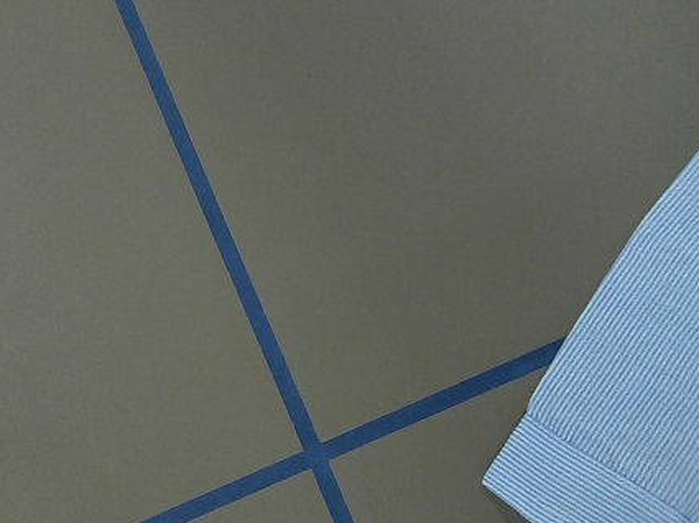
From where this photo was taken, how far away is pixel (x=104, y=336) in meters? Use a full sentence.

The distance between the lens and pixel (x=104, y=336) is 0.432 m.

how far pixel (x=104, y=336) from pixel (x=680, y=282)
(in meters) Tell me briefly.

Straight-line distance, pixel (x=104, y=336) to pixel (x=680, y=282): 0.316 m.

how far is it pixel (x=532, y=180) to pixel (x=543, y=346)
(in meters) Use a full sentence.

The real-world distance between pixel (x=532, y=180) and pixel (x=543, y=346) is approximately 0.091 m.

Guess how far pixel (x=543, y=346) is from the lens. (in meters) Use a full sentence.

In this image, the depth of pixel (x=543, y=346) is roughly 0.414 m.

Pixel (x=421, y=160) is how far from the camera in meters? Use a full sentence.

From the viewpoint of this photo, pixel (x=421, y=160) is 0.436 m away.

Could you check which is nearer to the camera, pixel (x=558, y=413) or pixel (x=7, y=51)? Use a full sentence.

Pixel (x=558, y=413) and pixel (x=7, y=51) differ in depth, and the closer of them is pixel (x=558, y=413).

